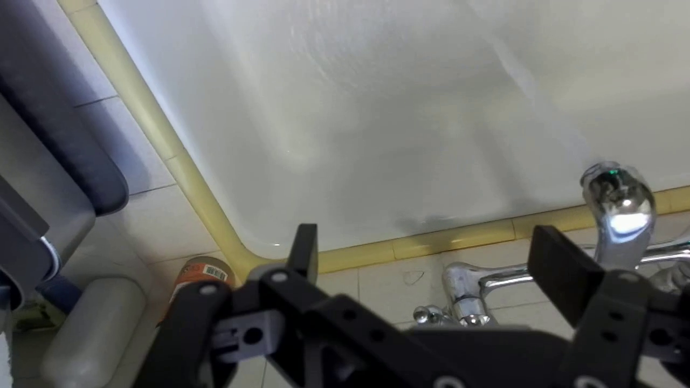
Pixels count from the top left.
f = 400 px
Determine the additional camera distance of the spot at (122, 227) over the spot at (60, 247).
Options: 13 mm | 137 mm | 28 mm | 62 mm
137 mm
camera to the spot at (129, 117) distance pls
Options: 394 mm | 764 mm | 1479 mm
394 mm
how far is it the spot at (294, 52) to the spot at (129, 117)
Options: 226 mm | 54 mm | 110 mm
226 mm
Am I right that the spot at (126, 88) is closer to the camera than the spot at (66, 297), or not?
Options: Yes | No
Yes
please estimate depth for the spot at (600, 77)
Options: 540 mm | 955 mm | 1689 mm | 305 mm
540 mm
